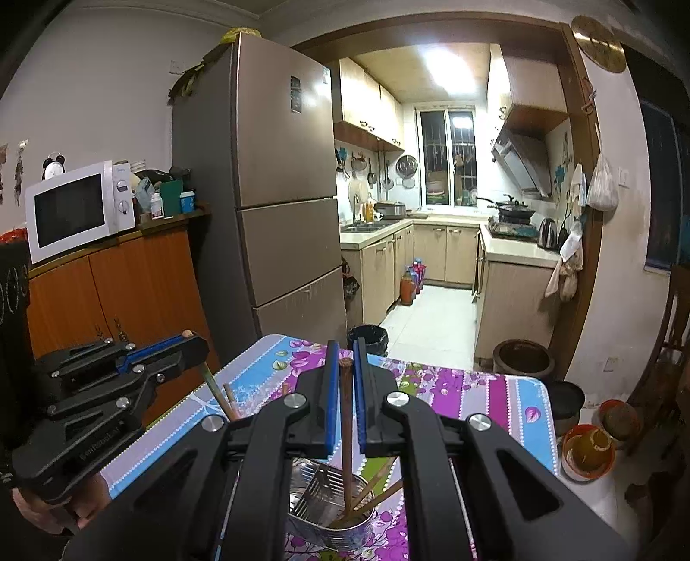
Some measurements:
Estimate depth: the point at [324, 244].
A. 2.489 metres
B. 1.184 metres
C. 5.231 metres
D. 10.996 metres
B
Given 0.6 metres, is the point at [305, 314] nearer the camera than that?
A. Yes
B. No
B
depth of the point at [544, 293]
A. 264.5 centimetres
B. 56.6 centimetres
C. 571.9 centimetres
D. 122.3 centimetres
D
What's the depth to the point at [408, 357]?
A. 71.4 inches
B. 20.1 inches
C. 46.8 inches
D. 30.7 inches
A
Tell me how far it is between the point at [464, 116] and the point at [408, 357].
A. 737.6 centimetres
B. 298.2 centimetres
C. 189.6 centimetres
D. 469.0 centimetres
B
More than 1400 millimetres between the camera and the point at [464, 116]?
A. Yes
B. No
A
